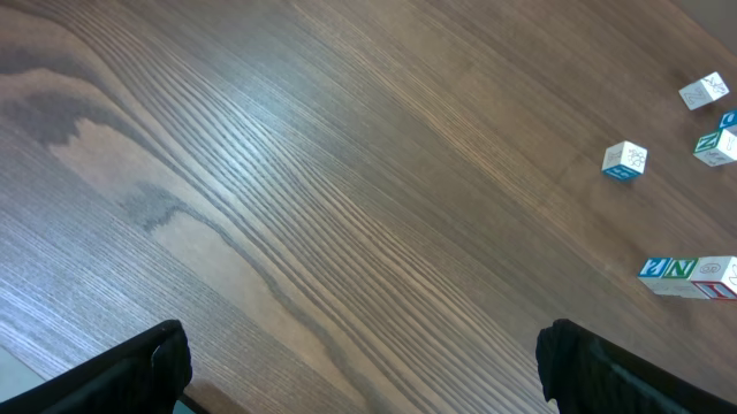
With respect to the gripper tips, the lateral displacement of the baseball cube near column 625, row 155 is 28.8 cm right.
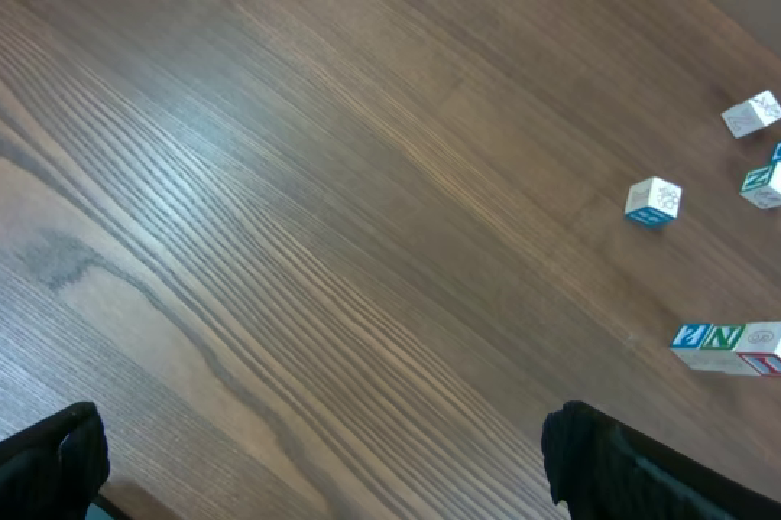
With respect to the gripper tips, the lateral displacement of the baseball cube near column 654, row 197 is 28.7 cm right.
